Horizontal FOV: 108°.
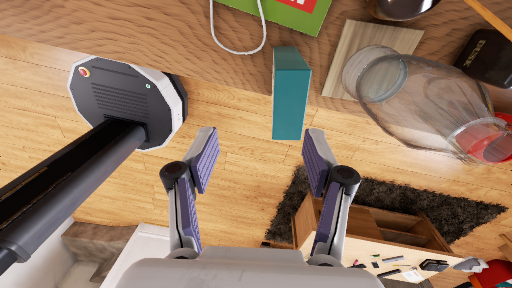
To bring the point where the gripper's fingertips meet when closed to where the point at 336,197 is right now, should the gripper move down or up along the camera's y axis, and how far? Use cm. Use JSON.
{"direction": "down", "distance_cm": 2.1}

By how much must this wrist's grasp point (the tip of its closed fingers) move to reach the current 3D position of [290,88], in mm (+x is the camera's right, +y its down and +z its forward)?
(26, -51, 23)

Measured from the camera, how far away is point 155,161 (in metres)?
1.568

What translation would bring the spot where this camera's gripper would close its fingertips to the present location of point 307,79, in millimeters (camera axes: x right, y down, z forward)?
(40, -57, 18)

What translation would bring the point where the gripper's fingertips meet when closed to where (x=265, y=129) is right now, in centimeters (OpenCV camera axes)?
(6.4, -10.6, 117.9)

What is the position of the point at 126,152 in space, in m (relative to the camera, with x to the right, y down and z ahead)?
(-0.647, 0.042, 0.932)

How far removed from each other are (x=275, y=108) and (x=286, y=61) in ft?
0.151

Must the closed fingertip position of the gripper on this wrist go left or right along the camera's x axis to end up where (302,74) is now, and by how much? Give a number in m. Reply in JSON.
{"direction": "right", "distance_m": 0.035}

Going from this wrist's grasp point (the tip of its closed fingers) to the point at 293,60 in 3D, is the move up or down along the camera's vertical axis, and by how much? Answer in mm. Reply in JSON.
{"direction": "up", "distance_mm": 83}

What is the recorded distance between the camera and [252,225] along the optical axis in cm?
202.3

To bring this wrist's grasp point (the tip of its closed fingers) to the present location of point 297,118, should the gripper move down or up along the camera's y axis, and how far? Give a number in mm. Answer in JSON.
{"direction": "up", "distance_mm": 27}

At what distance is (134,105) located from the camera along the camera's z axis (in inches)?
38.96

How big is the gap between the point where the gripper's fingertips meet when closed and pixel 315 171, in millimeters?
43

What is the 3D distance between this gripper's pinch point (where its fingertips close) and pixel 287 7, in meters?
0.190

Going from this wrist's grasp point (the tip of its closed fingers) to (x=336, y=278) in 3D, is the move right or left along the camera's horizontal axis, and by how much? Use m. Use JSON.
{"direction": "right", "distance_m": 0.018}

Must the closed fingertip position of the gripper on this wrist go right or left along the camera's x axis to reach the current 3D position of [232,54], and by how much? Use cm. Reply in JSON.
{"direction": "left", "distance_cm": 3.6}

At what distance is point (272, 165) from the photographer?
1505 millimetres

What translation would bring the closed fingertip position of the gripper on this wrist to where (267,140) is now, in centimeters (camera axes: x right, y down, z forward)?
(8.1, -2.9, 123.2)
